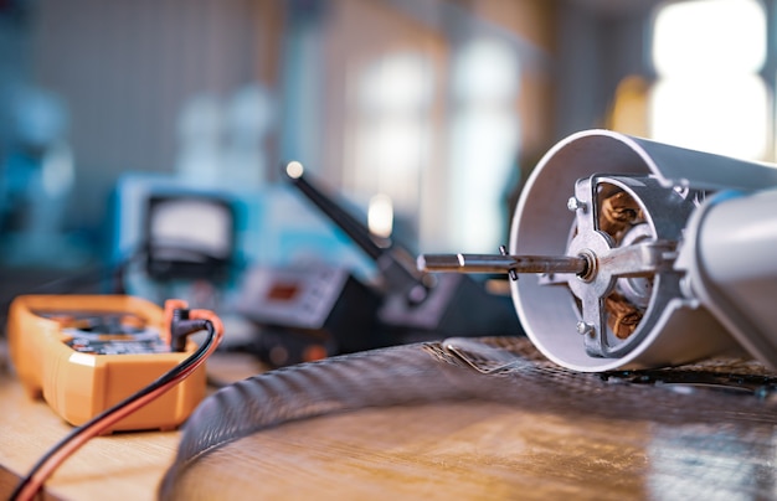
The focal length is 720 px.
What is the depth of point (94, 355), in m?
0.394
